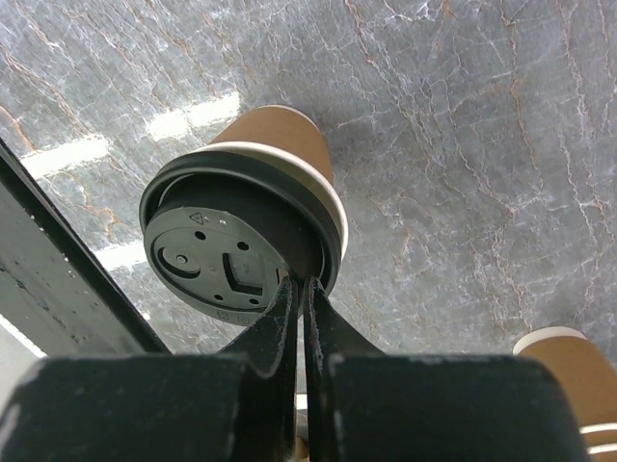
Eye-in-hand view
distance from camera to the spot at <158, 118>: 24cm
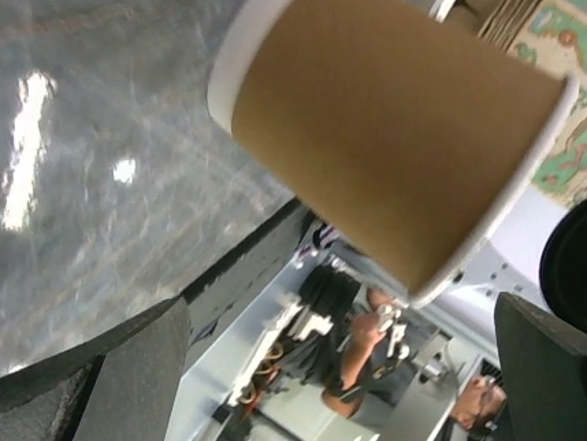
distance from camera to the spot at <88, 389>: 9cm
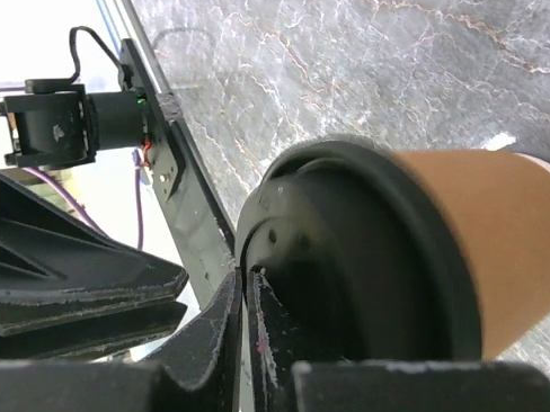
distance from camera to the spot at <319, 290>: 11cm
